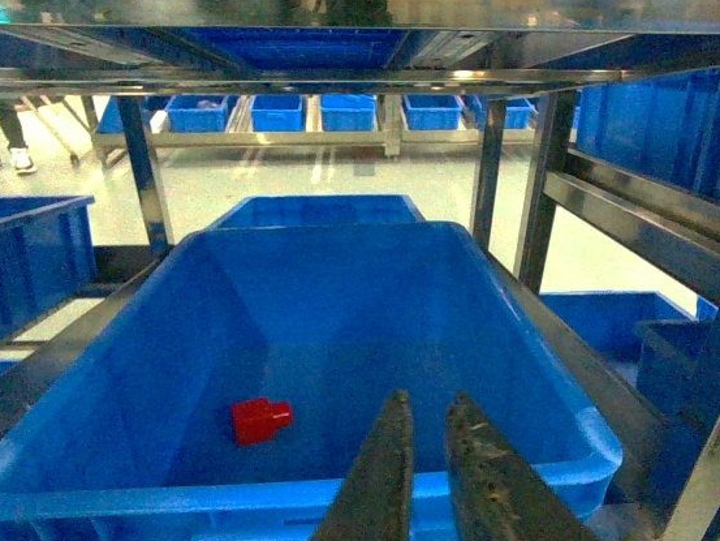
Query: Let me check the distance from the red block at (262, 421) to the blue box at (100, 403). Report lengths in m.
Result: 0.184 meters.
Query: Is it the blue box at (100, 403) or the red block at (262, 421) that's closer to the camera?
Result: The blue box.
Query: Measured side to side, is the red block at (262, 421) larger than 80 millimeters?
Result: Nope.
